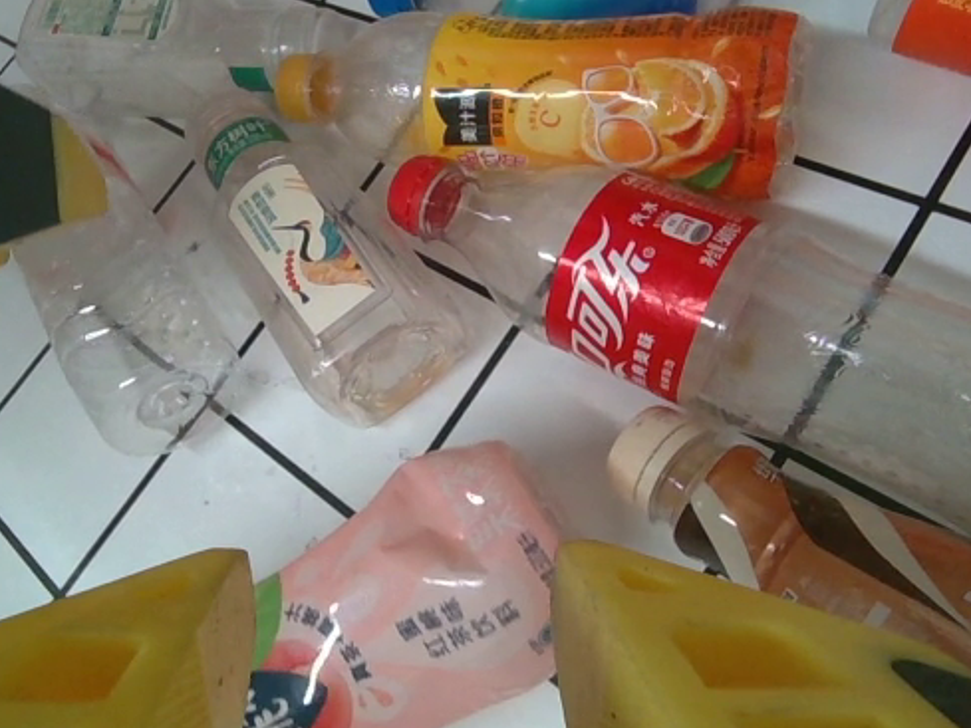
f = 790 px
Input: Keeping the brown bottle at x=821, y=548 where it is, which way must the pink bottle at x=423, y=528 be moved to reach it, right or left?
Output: right
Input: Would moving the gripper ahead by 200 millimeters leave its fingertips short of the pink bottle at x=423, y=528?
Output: No
